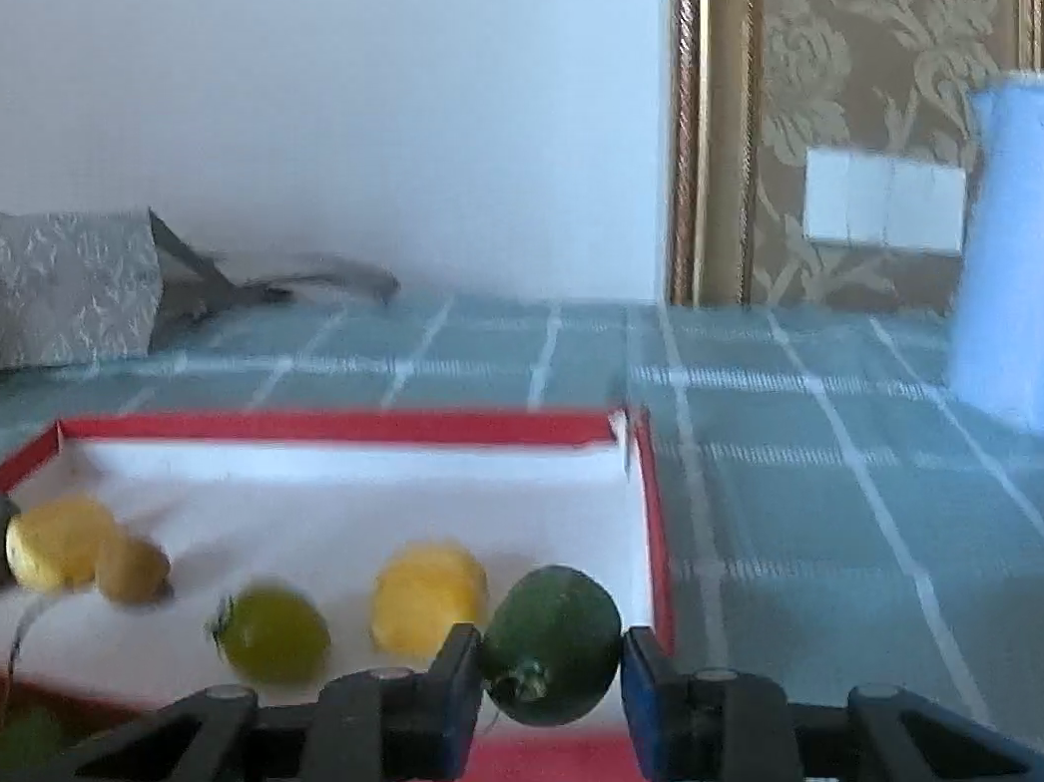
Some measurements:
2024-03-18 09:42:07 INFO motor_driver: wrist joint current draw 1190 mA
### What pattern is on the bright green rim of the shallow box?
The rim of the box is red, not green, and it looks plain.

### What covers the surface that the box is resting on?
A blue-green cloth with white lines

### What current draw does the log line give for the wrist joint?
The log line gives a wrist joint current draw of 1190 mA.

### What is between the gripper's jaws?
A dark green round fruit or vegetable

### Estimate how far from the lens the dark green round fruit at [553, 641] is. (in inches)
5.1 inches

